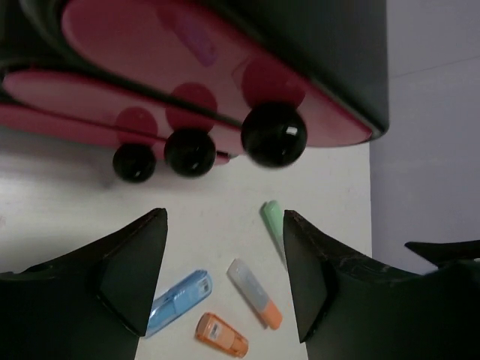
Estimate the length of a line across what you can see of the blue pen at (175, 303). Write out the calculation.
Real size ≈ 2.5 cm
Opposite edges: (167, 291), (182, 313)
Size in the image = √((182 - 167)² + (313 - 291)²) = 27 px
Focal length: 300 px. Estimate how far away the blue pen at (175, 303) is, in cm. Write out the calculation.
Depth = focal length × real size / size in the image = 300 × 2.5 / 27 = 27.8 cm
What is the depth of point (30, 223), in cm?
19.1
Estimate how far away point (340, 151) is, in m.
0.619
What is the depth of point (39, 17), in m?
0.078
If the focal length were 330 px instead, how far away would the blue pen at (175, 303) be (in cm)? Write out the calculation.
Depth = focal length × real size / size in the image = 330 × 2.5 / 27 = 30.6 cm
